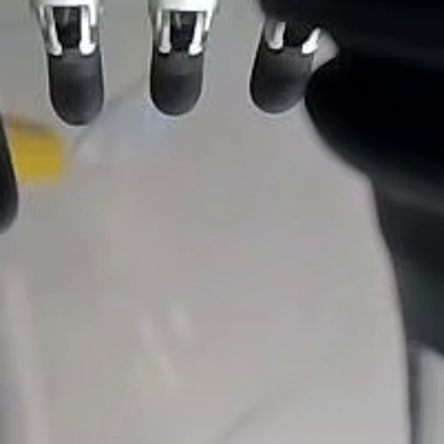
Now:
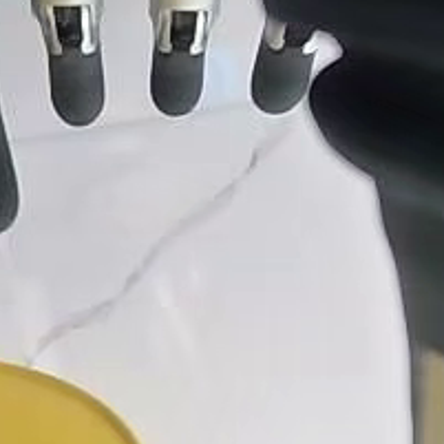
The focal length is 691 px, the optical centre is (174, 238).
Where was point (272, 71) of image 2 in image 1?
on the gripper
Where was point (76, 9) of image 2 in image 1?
on the gripper
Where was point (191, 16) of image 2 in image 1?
on the gripper
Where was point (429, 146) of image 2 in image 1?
on the gripper
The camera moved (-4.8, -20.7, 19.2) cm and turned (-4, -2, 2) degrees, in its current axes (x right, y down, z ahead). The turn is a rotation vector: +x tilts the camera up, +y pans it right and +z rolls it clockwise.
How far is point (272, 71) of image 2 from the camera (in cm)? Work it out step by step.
Same point in image 1: it moves with the camera, so can't triangulate
Estimated depth: about 17.1 cm
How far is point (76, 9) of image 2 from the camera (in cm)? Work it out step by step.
Same point in image 1: it moves with the camera, so can't triangulate
Estimated depth: about 14.9 cm
